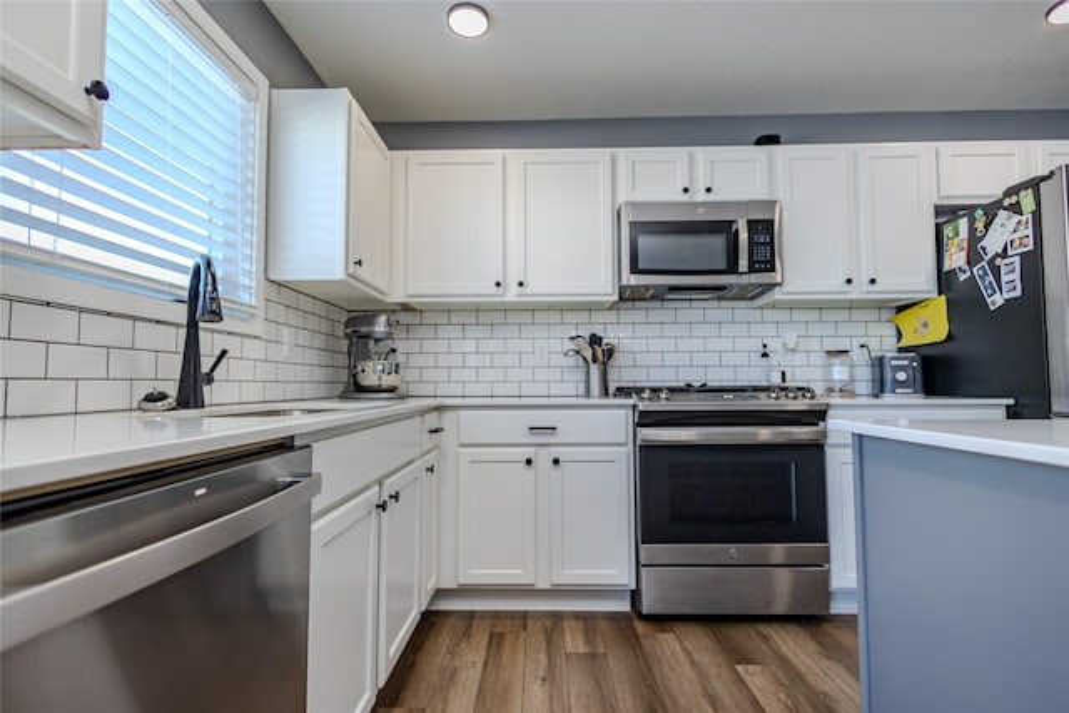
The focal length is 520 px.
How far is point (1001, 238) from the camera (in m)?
2.223
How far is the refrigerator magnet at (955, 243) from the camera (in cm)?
244.3
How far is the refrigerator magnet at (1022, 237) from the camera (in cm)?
213.1
